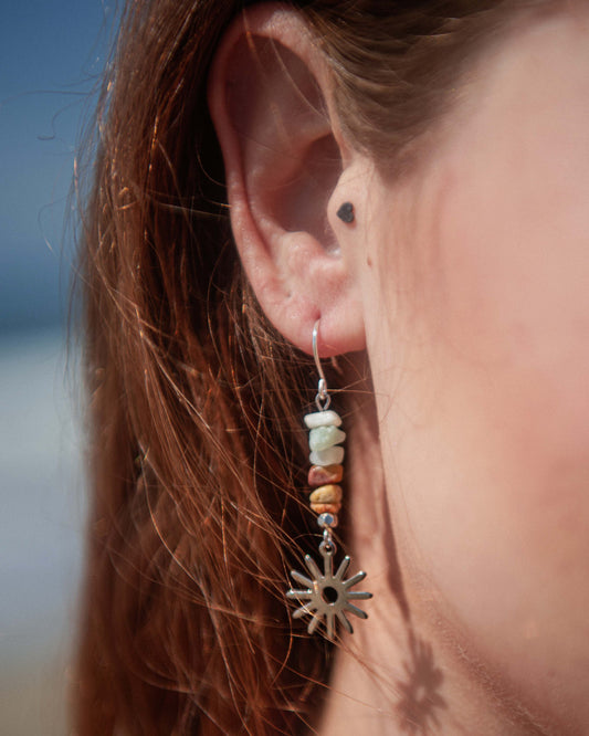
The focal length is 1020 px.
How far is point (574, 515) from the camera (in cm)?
14.9
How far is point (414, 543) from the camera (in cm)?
16.5
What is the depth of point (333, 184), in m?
0.174
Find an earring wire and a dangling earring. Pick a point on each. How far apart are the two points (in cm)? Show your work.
Earring wire: pixel (323, 381), depth ≈ 17.7 cm
Dangling earring: pixel (326, 506), depth ≈ 17.8 cm
Difference in the image plane ≈ 2.2 cm
Depth difference = 17.8 - 17.7 = 0.1 cm
Total distance = sqrt(difference in the image plane^2 + depth difference^2) = sqrt(2.2^2 + 0.1^2) = 2.2 cm
